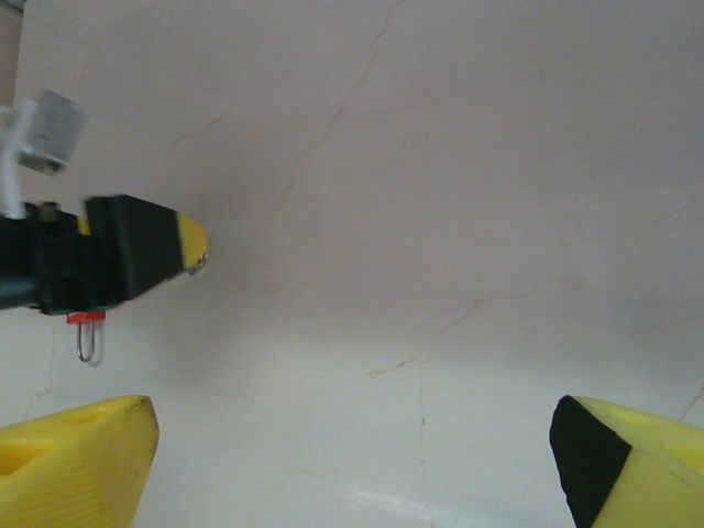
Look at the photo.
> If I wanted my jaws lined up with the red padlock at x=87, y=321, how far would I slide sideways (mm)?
279 to the left
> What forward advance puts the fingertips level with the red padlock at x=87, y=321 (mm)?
302
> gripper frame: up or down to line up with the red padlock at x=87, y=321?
down
